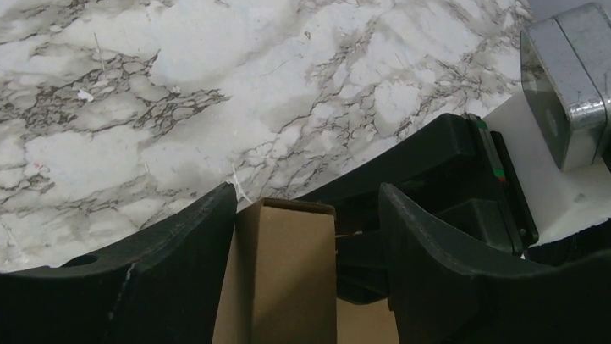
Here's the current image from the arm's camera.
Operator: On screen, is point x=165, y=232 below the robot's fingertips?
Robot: yes
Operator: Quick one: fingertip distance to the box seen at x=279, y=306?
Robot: 45 mm
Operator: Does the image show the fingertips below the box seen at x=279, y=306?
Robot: no
